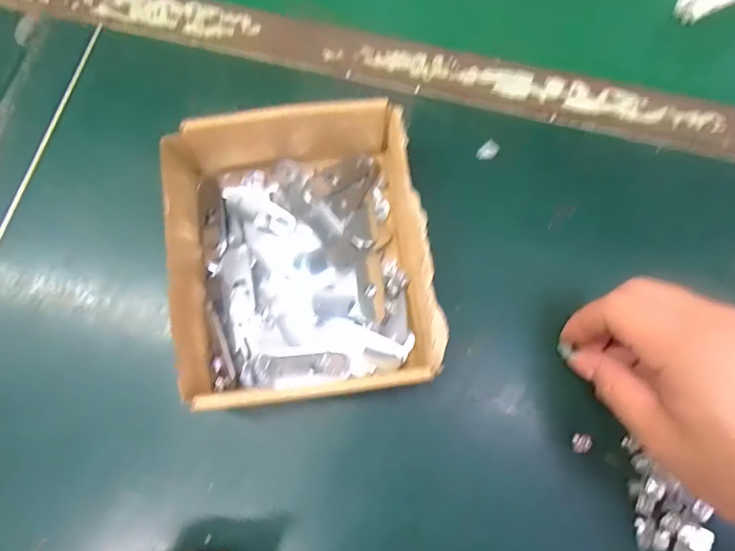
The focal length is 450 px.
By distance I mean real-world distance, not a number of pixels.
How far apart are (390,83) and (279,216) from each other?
13.9cm

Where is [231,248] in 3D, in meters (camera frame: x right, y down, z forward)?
(-0.088, -0.018, 0.288)

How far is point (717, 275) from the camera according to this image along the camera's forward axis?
0.302 m

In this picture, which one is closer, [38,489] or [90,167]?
[38,489]

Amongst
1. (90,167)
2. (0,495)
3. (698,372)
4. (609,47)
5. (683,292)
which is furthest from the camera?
(609,47)

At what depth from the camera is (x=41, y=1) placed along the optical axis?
352 mm

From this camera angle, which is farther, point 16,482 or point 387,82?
point 387,82

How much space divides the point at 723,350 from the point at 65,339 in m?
0.361

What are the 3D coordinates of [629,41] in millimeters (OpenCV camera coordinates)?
(590, -528, 1012)

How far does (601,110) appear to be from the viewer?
13.00 inches

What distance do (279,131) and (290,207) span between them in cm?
4.9

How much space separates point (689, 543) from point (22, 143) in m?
0.501

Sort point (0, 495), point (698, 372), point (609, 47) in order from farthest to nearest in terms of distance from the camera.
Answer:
point (609, 47) → point (0, 495) → point (698, 372)

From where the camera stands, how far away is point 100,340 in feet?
0.944

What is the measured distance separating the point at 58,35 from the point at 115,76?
57 millimetres

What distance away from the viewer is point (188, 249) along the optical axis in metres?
0.273

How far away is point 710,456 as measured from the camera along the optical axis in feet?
0.623

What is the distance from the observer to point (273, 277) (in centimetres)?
28.2

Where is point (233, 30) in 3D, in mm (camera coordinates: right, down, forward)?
(-105, -191, 347)

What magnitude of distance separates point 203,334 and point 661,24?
3.831 ft

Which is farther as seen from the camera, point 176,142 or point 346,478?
point 346,478

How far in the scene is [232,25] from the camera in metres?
0.348

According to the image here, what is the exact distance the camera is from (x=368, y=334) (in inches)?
10.99
